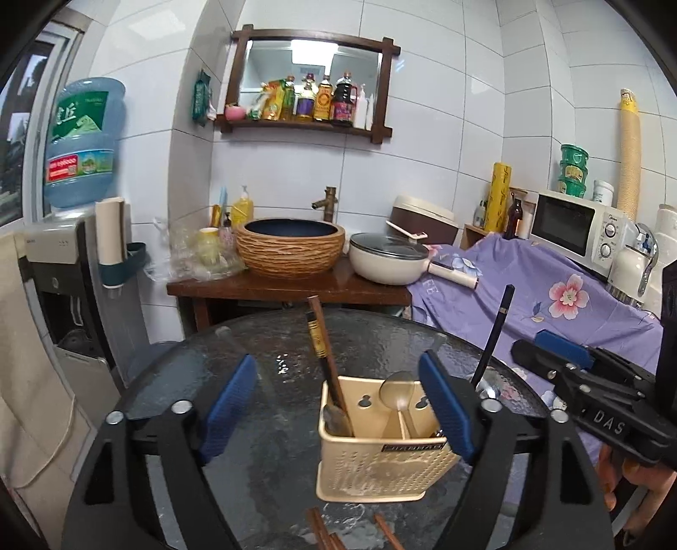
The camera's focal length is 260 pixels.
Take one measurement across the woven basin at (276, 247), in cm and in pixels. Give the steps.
Physical span ~ 34.1 cm
Edges: (237, 245), (340, 251)
Span in the image = sqrt((340 - 237)**2 + (251 - 245)**2) = 103 px
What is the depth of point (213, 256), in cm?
77.9
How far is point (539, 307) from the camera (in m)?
0.706
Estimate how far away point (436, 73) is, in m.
0.914
